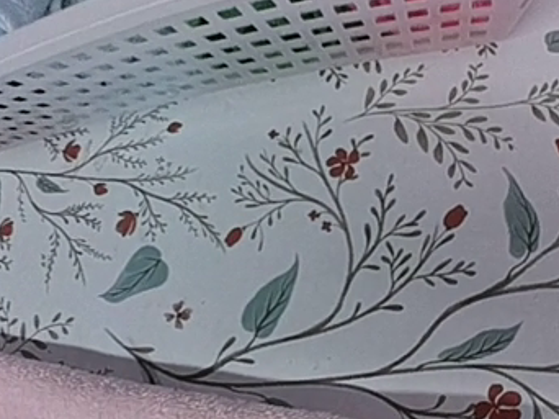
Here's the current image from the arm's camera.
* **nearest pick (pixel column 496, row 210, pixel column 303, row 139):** pixel column 496, row 210
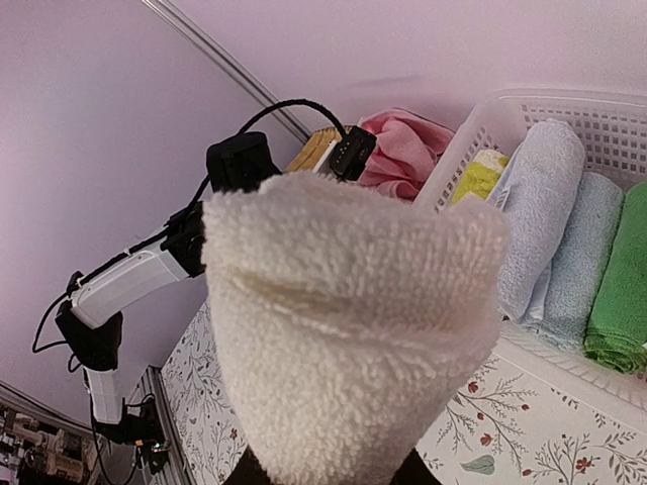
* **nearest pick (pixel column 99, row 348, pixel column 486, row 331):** pixel column 486, row 331
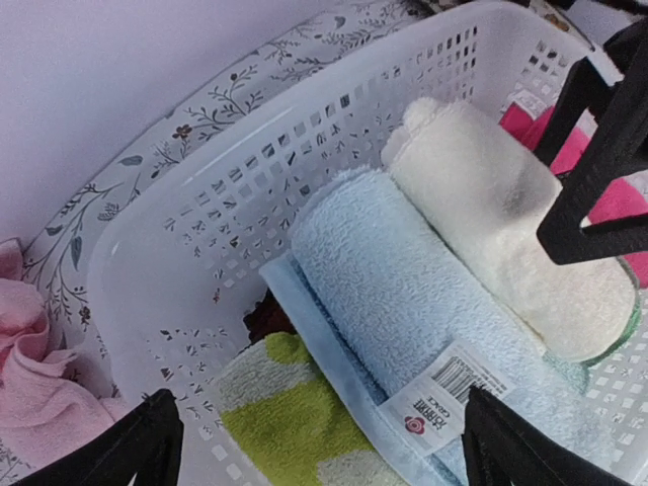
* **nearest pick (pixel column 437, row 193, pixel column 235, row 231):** pixel column 437, row 193
